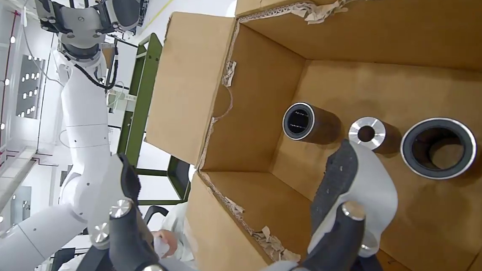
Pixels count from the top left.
Input: Tell which is farther away: the box at (x=393, y=26) or the dark hollow metal cylinder at (x=312, y=120). Reply in plain English.
Output: Looking at the box at (x=393, y=26) and the dark hollow metal cylinder at (x=312, y=120), the one further back is the dark hollow metal cylinder.
Input: Please, the length of the dark hollow metal cylinder at (x=312, y=120), in inches? Reply in plain English.
Output: Lengthwise, the dark hollow metal cylinder at (x=312, y=120) comes in at around 3.3 in.
Input: The dark hollow metal cylinder at (x=312, y=120): how wide, in inches? Reply in plain English.
Output: For the dark hollow metal cylinder at (x=312, y=120), the width is 1.8 in.
